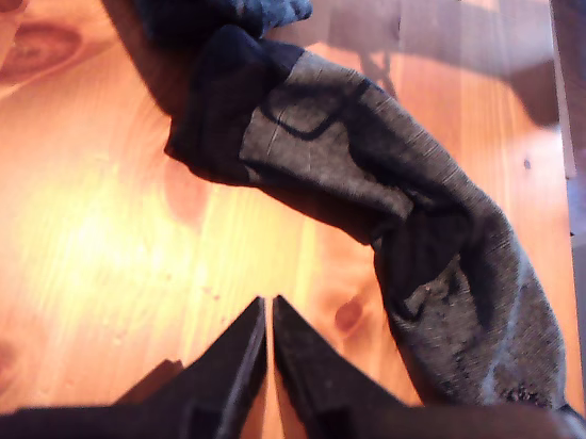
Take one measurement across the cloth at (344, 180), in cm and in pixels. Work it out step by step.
Actual size ~ 21.6 cm
Edge pixels: (201, 55), (564, 374)
Size in the image = sqrt((564 - 201)**2 + (374 - 55)**2) = 483 px
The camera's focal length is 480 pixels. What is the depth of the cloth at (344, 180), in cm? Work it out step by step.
Distance from the camera = focal length * actual size / size in the image = 480 * 21.6 / 483 = 21.5 cm
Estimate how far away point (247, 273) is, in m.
0.207
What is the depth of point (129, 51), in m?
0.214
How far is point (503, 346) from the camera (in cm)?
21.5
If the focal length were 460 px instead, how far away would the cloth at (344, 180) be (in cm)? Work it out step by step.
Distance from the camera = focal length * actual size / size in the image = 460 * 21.6 / 483 = 20.6 cm
